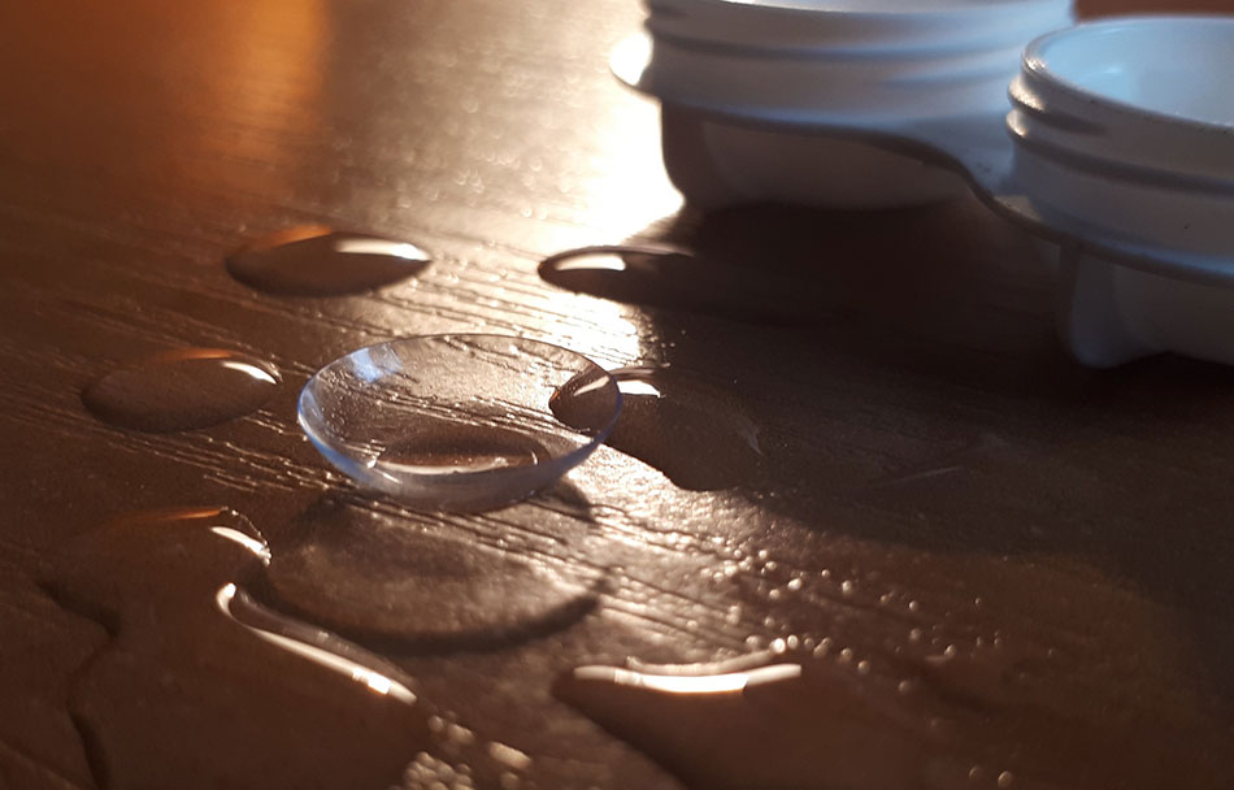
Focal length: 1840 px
[request] How long is the transparent contact lens at 457,417, measured along its longest visible side?
[reply] 1.4 centimetres
